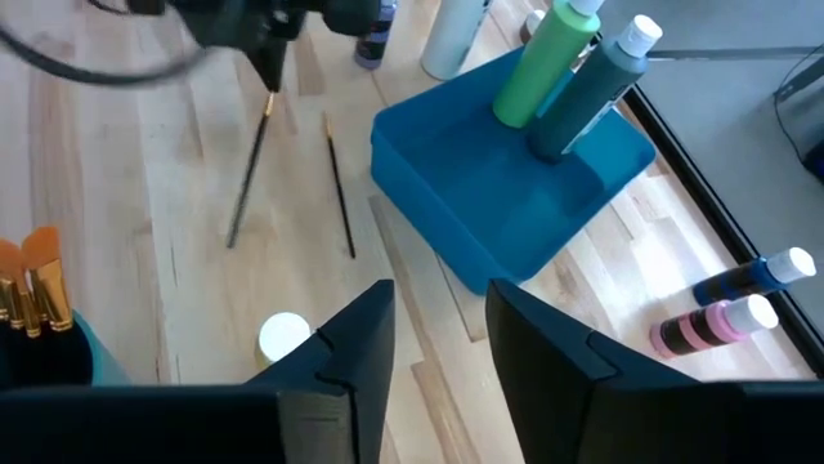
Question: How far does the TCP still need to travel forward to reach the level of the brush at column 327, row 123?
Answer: 33.4cm

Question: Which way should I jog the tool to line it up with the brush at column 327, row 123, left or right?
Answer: left

